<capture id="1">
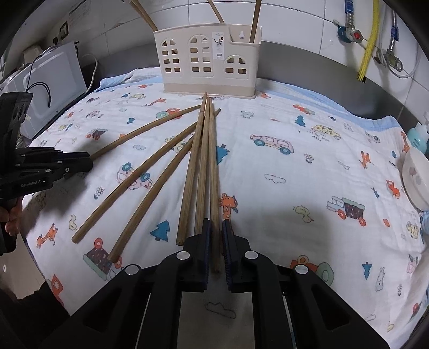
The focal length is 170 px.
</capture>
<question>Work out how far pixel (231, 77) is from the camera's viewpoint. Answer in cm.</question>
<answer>24.7</answer>
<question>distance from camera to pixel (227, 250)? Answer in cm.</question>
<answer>8.9</answer>
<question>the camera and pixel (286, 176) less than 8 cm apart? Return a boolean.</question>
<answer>false</answer>
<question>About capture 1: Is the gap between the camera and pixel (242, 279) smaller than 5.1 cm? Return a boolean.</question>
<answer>false</answer>
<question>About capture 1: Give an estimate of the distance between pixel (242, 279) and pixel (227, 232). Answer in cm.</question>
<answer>3.9</answer>
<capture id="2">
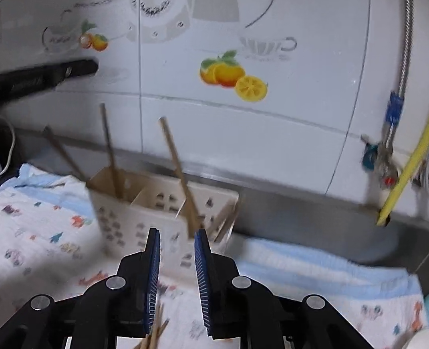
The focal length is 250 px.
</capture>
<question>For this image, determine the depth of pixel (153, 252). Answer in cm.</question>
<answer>9.7</answer>
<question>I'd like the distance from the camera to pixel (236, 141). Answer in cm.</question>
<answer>38.2</answer>
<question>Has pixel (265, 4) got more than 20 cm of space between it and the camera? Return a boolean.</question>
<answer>true</answer>
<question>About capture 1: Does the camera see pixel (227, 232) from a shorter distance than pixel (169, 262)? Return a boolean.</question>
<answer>false</answer>
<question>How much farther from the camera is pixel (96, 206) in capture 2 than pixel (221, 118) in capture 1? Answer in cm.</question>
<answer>7.7</answer>
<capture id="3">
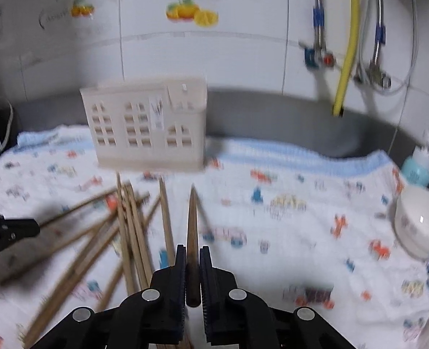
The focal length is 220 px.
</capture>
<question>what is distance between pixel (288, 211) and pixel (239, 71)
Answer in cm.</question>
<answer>28.0</answer>
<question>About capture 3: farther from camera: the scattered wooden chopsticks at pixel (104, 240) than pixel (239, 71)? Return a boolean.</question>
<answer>false</answer>
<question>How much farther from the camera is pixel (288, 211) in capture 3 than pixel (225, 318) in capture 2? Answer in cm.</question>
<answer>21.9</answer>
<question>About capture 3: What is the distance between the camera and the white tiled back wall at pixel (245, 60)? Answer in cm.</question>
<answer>39.0</answer>
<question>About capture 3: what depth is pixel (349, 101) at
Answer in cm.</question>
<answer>40.1</answer>
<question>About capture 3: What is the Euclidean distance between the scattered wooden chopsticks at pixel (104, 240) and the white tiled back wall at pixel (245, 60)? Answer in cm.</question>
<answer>39.0</answer>
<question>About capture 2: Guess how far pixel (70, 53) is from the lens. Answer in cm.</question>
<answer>35.7</answer>
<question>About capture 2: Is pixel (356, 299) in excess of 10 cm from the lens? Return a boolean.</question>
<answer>true</answer>
